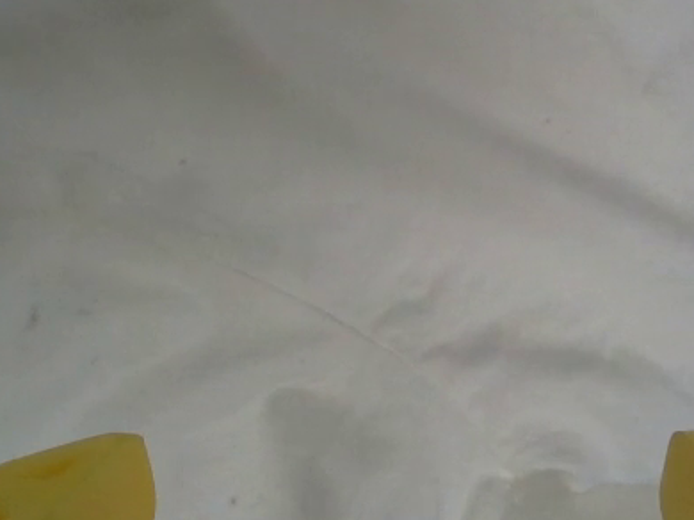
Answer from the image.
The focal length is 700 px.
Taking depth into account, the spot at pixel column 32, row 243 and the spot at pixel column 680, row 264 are 17.5 cm apart.
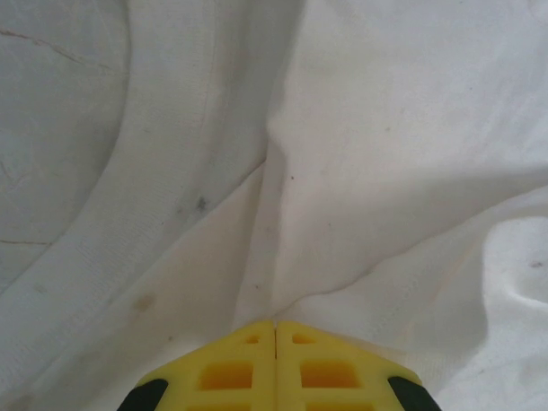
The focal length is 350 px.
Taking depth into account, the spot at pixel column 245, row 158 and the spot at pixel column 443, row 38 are 8.6 cm apart.
